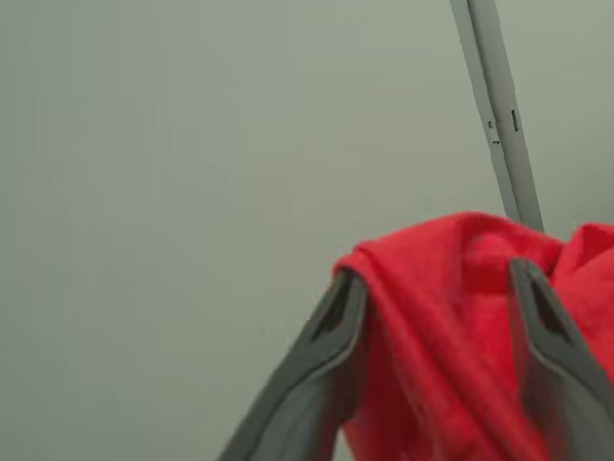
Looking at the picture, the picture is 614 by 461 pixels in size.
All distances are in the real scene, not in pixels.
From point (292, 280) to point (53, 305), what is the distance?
229 mm

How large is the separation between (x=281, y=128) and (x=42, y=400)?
1.128 ft

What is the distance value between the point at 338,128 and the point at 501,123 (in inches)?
11.79

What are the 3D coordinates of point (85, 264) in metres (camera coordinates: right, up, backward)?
(-0.194, -0.031, -0.500)

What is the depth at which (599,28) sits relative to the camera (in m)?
0.802

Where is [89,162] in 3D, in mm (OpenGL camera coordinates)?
(-186, 60, -491)

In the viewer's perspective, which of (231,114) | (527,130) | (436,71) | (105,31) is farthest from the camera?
(527,130)

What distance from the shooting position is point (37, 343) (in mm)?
490

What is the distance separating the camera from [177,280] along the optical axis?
0.539 meters

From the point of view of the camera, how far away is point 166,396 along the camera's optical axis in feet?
1.791

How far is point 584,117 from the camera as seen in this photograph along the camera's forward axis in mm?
816

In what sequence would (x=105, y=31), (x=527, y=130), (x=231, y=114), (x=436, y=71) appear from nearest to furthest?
(x=105, y=31)
(x=231, y=114)
(x=436, y=71)
(x=527, y=130)

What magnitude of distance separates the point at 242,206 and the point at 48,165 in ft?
0.565

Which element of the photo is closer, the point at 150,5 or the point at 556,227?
the point at 150,5

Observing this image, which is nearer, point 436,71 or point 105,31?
point 105,31

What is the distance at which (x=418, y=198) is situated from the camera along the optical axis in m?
0.670

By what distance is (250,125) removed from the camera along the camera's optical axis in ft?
1.821

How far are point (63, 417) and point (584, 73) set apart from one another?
2.901 ft

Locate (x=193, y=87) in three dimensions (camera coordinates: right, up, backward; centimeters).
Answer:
(-10.6, 13.8, -52.4)

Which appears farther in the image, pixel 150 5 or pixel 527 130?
pixel 527 130

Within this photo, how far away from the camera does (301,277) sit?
604 millimetres

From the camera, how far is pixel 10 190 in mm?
468

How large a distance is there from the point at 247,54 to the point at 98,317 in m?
0.294
